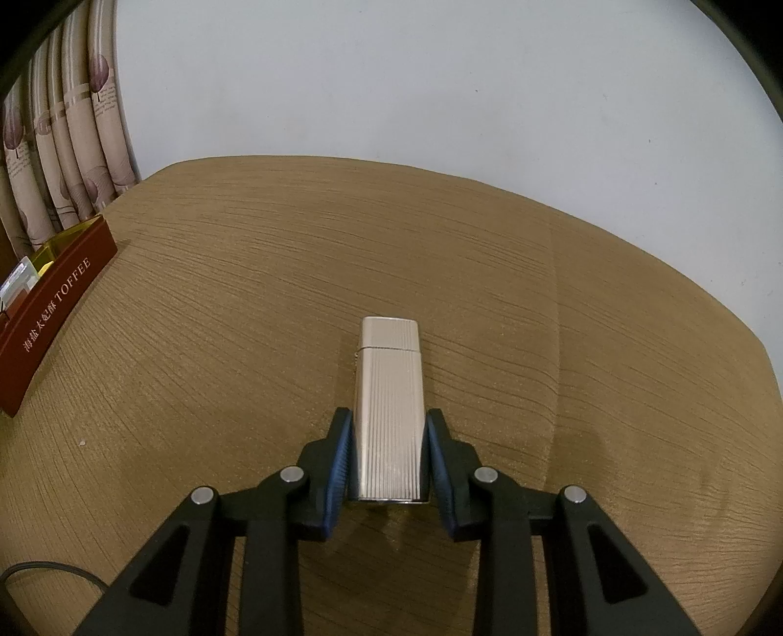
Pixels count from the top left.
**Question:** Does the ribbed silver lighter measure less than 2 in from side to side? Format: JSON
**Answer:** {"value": true}

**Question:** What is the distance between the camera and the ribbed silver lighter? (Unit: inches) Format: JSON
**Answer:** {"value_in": 4.6}

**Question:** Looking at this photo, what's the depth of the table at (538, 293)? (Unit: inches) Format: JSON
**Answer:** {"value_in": 7.3}

